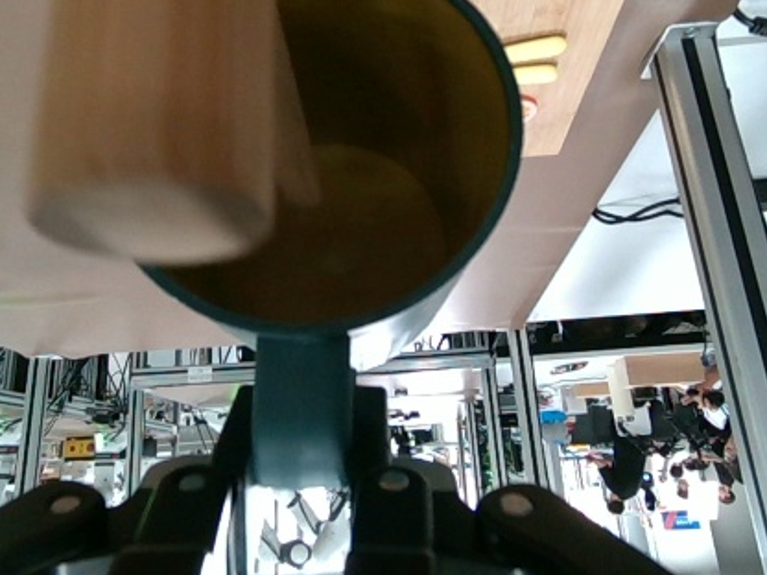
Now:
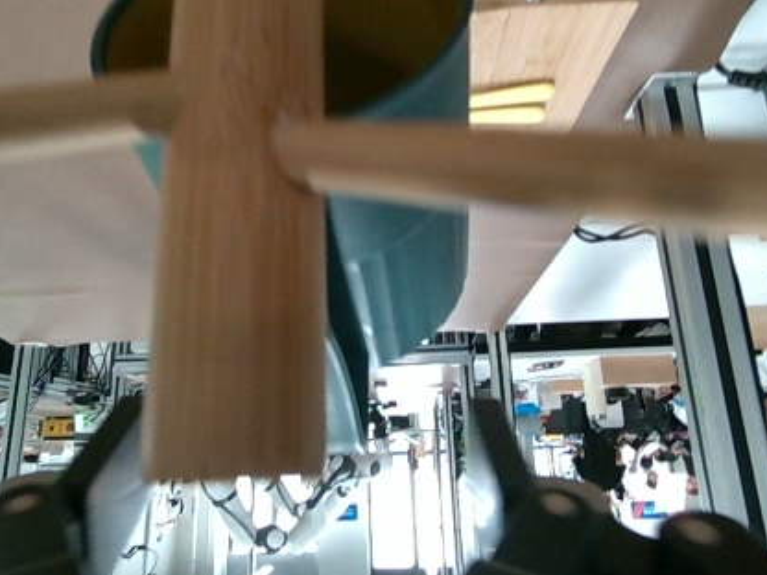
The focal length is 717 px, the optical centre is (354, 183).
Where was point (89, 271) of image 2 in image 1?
[98, 273]
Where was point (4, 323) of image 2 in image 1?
[16, 334]
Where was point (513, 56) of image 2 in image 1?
[521, 5]
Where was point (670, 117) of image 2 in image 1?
[689, 70]
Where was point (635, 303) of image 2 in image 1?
[659, 294]
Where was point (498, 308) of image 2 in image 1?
[518, 304]
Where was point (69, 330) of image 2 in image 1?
[83, 341]
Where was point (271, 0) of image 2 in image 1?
out of view
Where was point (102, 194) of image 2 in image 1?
hidden
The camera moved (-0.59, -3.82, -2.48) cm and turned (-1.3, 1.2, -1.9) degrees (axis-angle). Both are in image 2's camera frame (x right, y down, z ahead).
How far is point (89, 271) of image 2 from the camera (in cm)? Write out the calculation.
In image 1: (98, 273)
Lens distortion: small
Corrected for the turn = (98, 273) rotated by (1.3, -1.2, 1.9) degrees = (79, 248)
Parallax in y = 248 − 271 = -23 px
Pixels from centre = 248 − 183 = 65 px
Depth = (focal length × move down − pixels from centre × move ahead) / parallax = (717 × (-3.82) − 65 × (-2.48)) / (-23) = (-2738.94 − (-161.2)) / (-23) = -2577.74 / (-23) = 112.1 cm
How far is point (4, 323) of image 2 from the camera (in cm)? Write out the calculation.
In image 1: (16, 334)
Lens distortion: small
Corrected for the turn = (16, 334) rotated by (1.3, -1.2, 1.9) degrees = (-6, 307)
Parallax in y = 307 − 323 = -16 px
Pixels from centre = 307 − 183 = 124 px
Depth = (focal length × move down − pixels from centre × move ahead) / parallax = (717 × (-3.82) − 124 × (-2.48)) / (-16) = (-2738.94 − (-307.52)) / (-16) = -2431.42 / (-16) = 152.0 cm
